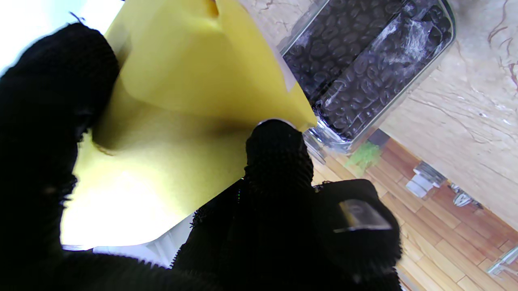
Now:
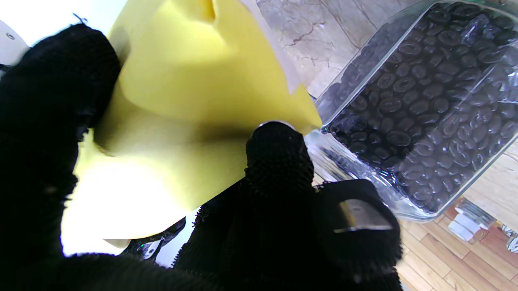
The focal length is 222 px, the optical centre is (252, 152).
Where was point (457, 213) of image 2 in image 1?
[414, 174]
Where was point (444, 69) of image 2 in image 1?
[360, 20]
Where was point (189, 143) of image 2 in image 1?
moved
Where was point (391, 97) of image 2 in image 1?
[321, 44]
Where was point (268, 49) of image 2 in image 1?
moved
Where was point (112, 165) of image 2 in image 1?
moved
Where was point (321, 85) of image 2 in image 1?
hidden
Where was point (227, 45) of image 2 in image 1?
moved
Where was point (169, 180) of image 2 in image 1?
moved
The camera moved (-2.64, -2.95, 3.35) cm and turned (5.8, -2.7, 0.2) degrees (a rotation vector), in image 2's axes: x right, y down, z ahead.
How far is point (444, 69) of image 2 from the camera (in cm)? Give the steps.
Same point in image 1: (360, 20)
Lens distortion: small
Corrected for the turn = (360, 20) rotated by (-5.8, 2.7, -0.2) degrees = (367, 46)
Shift in x = 367 − 444 = -77 px
Pixels from centre = 367 − 252 = 115 px
Depth = (focal length × move right − pixels from centre × move ahead) ÷ shift = (222 × (-2.64) − 115 × 3.35) ÷ (-77) = (-586.08 − 385.25) ÷ (-77) = -971.33 ÷ (-77) = 12.6 cm
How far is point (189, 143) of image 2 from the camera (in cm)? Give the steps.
Same point in image 1: it moved, so can't triangulate
Depth ≈ 9.3 cm
